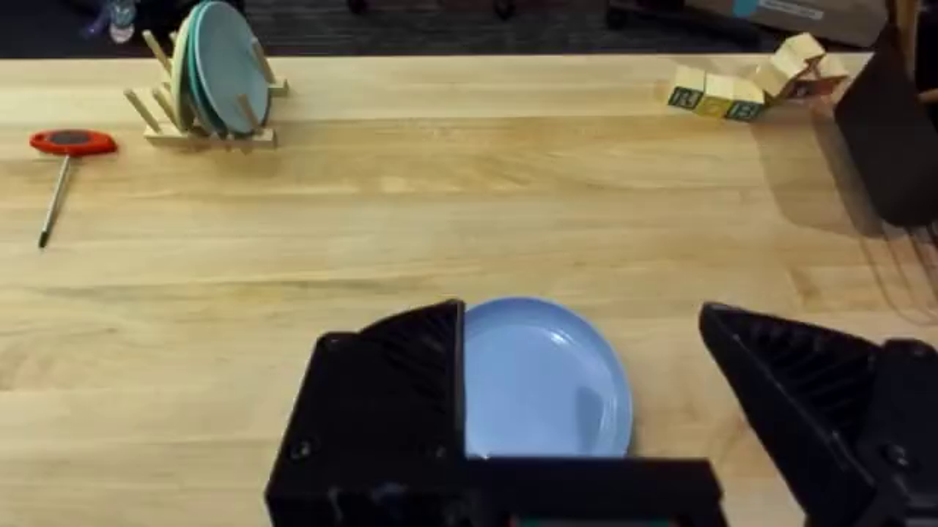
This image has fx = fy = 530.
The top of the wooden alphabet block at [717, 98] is 3.0 cm above the tabletop.
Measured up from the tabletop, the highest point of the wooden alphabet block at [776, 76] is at 6.0 cm.
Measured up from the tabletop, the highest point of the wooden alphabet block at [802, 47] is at 6.0 cm.
